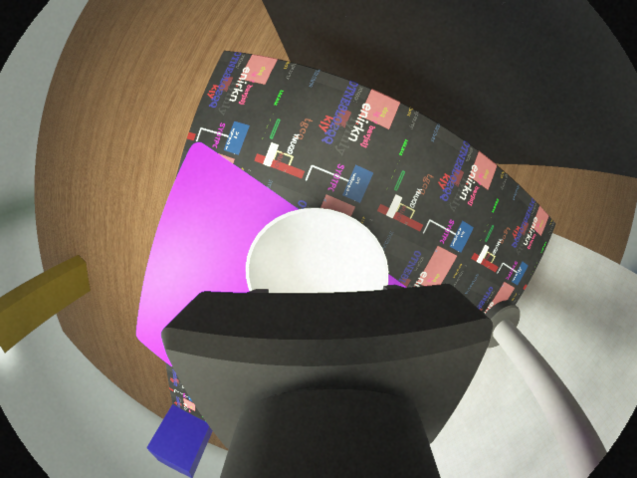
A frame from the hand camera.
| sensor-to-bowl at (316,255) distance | 26.3 centimeters. |
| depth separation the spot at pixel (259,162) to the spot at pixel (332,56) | 9.7 centimeters. |
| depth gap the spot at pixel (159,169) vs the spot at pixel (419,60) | 95.3 centimeters. |
